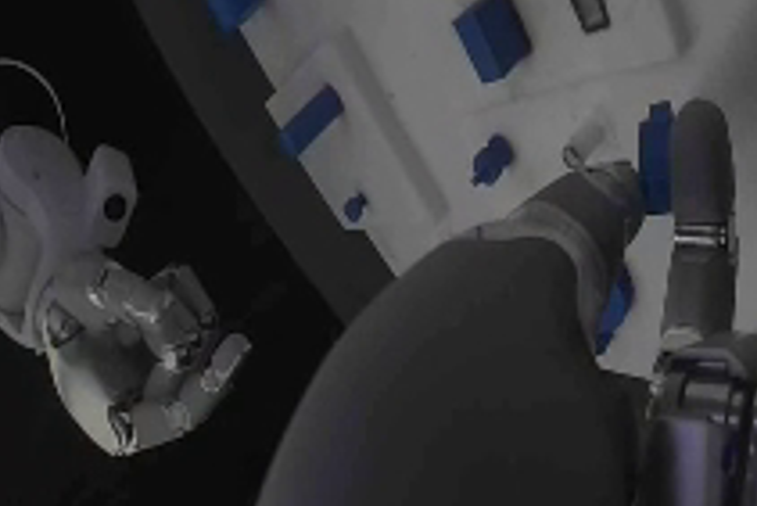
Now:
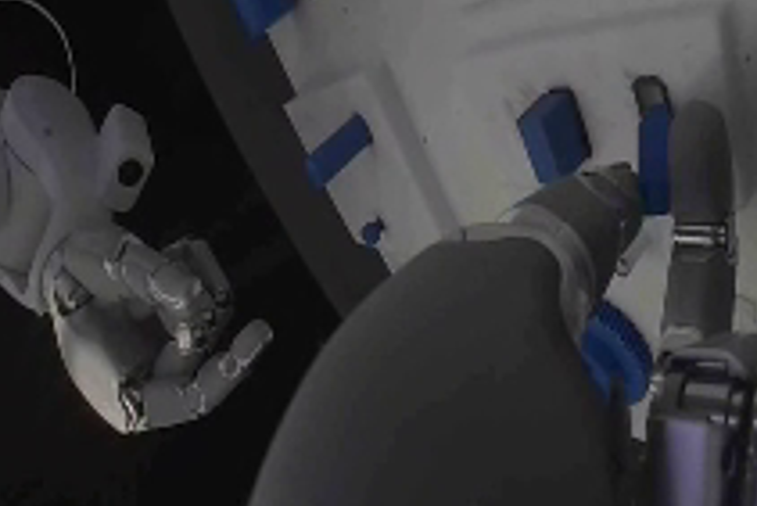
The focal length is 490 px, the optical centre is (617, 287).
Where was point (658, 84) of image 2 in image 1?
out of view
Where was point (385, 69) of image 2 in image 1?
[346, 32]
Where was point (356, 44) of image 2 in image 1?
[320, 16]
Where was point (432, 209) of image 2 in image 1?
[404, 168]
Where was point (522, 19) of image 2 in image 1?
out of view
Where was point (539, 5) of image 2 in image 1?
out of view
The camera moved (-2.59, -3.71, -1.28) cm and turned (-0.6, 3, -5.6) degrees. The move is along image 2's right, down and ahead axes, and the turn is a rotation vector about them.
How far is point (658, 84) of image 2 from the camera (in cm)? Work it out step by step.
Match in image 1: out of view, so can't triangulate
Depth by eye ≈ 16.2 cm
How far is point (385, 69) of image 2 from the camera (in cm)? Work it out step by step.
Match in image 1: (346, 32)
Lens distortion: too large to triangulate
Depth by eye ≈ 24.2 cm
